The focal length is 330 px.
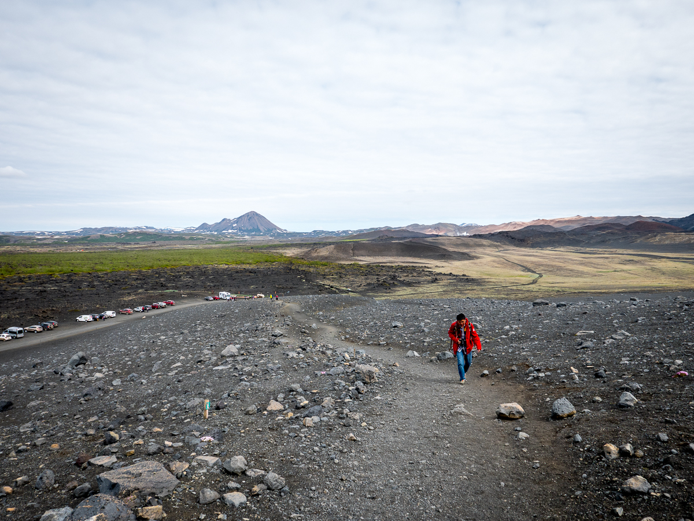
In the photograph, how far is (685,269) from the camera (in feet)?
178

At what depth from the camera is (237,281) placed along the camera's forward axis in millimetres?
50906

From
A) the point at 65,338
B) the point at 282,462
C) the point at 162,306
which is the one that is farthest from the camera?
the point at 162,306

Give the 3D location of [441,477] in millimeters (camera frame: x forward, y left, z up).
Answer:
(5855, -1702, -3904)

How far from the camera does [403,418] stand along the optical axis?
8227mm

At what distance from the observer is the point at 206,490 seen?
547 centimetres

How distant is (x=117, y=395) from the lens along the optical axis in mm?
10406

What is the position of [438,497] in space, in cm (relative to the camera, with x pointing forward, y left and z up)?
(540, -151, -393)

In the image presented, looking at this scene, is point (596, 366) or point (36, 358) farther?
point (36, 358)

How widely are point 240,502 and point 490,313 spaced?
1830cm

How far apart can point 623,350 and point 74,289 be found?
2122 inches

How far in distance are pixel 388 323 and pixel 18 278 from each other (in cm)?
5855

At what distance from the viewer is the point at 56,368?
1409 centimetres

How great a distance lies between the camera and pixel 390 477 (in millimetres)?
5934

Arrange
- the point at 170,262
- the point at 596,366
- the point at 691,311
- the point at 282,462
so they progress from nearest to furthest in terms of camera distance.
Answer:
the point at 282,462 → the point at 596,366 → the point at 691,311 → the point at 170,262

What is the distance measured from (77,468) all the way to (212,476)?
111 inches

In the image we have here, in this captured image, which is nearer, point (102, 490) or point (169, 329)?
point (102, 490)

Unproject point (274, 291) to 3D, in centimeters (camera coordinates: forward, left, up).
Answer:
(4356, 972, -410)

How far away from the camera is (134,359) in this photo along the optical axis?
14461 millimetres

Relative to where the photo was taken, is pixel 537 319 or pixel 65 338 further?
pixel 65 338

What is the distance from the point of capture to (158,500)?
5242mm

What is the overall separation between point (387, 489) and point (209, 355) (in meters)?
10.2

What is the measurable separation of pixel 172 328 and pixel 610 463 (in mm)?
20726
